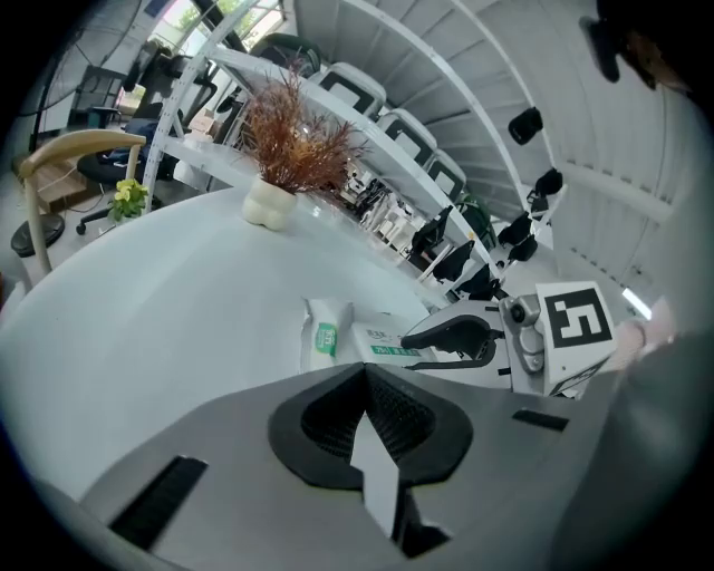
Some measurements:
Could you check if the point at x=356, y=345 is closer to the camera than 30 centimeters?
1. Yes
2. No
1
Distance of the point at x=346, y=265 relative to the point at x=281, y=146?
1. 13.3 centimeters
2. 27.0 centimeters
2
In three-dimensional space, how far apart are the point at x=356, y=345 and the point at x=213, y=283?
1. 7.6 centimeters
2. 31.3 centimeters
3. 15.4 centimeters
3
Need depth of the point at x=338, y=355 from the camera.
1. 13.2 centimeters
2. 25.1 centimeters
1
Compare the depth of the point at x=281, y=146 and the point at x=256, y=207; which is closer to the camera?
1. the point at x=281, y=146
2. the point at x=256, y=207
1
Which object lies further away from the lens, the point at x=213, y=283 or the point at x=346, y=265?
1. the point at x=213, y=283
2. the point at x=346, y=265
2
